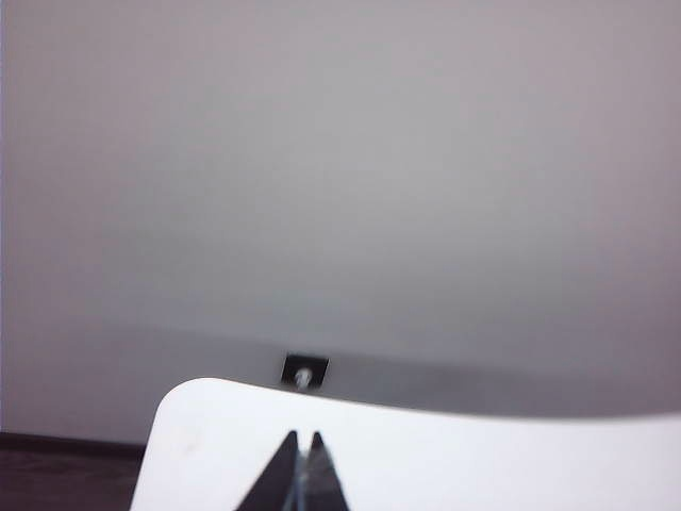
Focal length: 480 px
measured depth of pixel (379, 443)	513 millimeters
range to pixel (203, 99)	676 millimeters
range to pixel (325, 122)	710 millimeters
